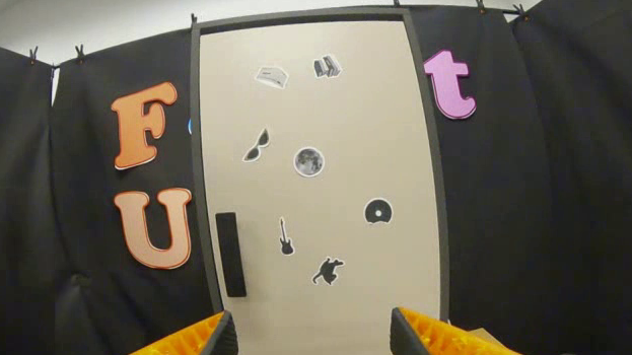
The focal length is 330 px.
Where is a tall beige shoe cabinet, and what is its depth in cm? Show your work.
Pixel: (324, 215)
Opposite edges: (207, 220), (444, 199)
Span in the image = sqrt((444 - 207)**2 + (220 - 199)**2) = 238 px
Physical span ~ 34.9 cm
Depth = focal length * physical span / span in the image = 330 * 34.9 / 238 = 48.4 cm
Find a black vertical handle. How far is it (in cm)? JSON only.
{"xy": [229, 254], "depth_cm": 44.6}
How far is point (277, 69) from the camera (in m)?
0.485
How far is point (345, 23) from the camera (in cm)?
48.8
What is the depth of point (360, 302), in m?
0.466
